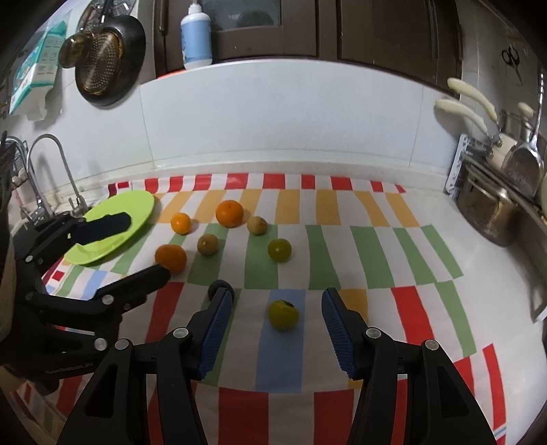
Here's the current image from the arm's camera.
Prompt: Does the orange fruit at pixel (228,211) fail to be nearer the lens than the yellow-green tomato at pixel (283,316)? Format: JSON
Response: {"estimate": "yes"}

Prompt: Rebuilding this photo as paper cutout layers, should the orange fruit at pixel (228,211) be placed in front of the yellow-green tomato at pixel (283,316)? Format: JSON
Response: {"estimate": "no"}

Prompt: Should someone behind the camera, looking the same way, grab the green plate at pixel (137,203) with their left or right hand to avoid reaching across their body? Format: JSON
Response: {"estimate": "left"}

